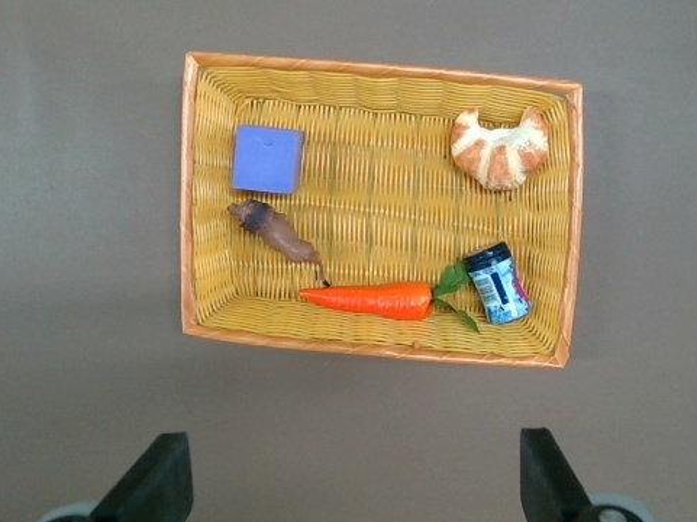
Prompt: what is distance between the toy lion near (271, 228) and the croissant near (500, 148)
[centimeters] Roughly is fine. Write numbers in words.
Response: twenty-four centimetres

Prompt: I'm curious how wide the orange-rimmed wicker tray is. [centimeters] Roughly is fine. Write numbers in words.
Response: forty centimetres

Prompt: How far does the brown table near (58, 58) sit from the small can near (497, 284)? [centimeters] Roughly is fine. Write numbers in words.
Response: fifty-four centimetres

